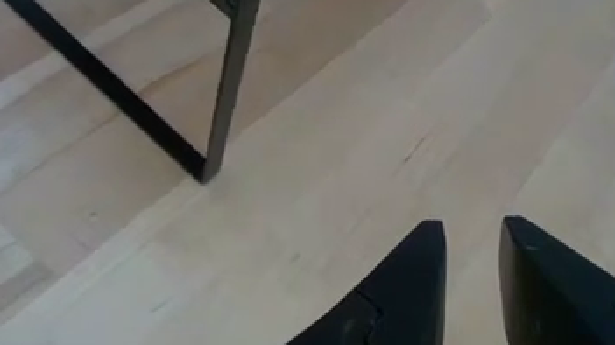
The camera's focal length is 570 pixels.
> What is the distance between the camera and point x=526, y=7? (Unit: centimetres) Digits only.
41.5
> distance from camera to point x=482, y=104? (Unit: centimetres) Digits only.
36.7
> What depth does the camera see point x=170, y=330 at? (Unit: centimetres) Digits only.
27.4
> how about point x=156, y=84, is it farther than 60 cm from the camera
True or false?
False
